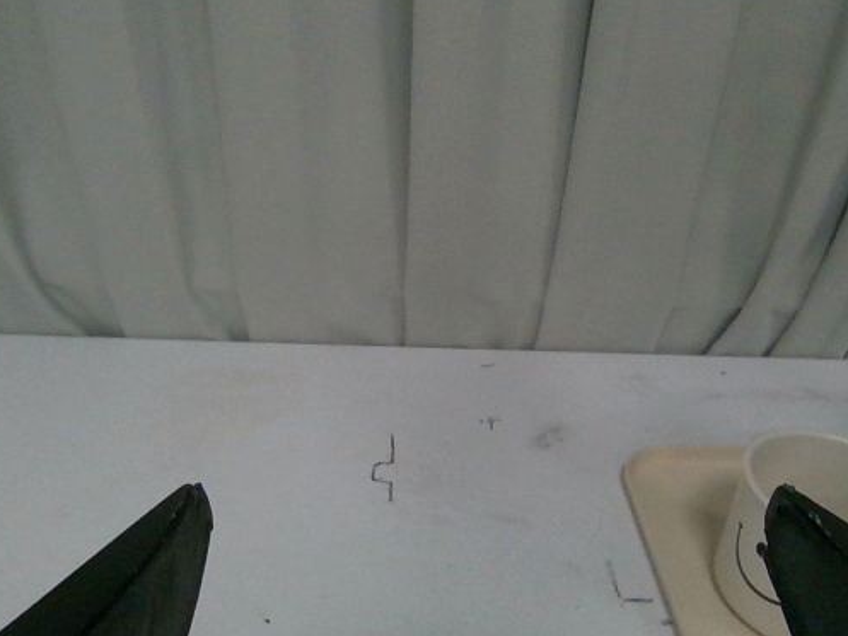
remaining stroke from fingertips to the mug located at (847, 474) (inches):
8.3
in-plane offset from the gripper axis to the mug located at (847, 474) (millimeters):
right 232; down 179
